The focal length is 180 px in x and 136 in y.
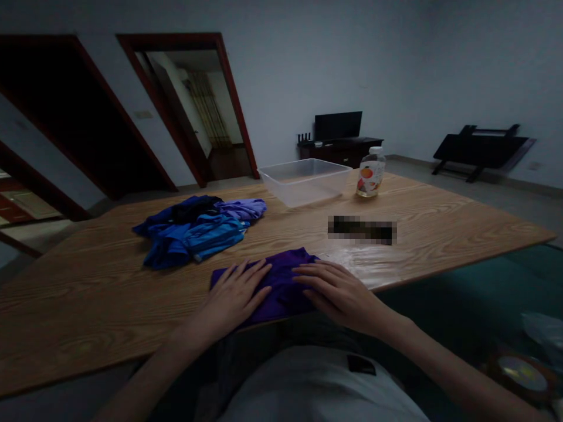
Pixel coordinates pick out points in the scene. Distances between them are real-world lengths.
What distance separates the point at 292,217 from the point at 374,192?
1.173 ft

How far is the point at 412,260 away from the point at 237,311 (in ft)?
1.288

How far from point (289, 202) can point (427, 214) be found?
461mm

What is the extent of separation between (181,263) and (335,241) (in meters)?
0.408

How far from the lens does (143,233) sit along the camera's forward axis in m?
0.624

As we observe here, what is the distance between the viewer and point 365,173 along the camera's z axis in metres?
0.633

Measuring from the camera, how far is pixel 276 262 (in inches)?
16.20

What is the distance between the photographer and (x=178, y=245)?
460 millimetres

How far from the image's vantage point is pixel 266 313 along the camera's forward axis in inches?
12.87

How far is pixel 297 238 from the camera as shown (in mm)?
515

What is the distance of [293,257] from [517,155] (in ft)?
8.850

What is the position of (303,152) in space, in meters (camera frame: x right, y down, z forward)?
(0.328, -1.135, 2.610)

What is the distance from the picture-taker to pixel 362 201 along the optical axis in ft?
2.207

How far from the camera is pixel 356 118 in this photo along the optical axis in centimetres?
248.4

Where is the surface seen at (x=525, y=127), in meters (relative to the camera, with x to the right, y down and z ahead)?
(2.237, -1.016, 1.518)

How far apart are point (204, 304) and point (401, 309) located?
0.634 meters

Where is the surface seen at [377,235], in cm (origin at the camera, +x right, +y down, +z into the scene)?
(24.2, 8.1, 44.0)

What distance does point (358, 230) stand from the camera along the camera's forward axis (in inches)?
21.13

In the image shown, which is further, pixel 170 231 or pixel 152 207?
pixel 152 207
